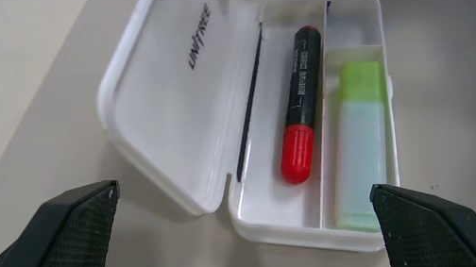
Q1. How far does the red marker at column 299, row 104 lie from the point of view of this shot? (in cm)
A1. 21.0 centimeters

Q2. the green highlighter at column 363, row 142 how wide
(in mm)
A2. 24 millimeters

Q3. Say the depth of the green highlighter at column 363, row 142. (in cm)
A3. 20.2 centimeters

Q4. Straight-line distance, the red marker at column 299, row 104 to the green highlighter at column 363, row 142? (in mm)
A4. 41 millimeters

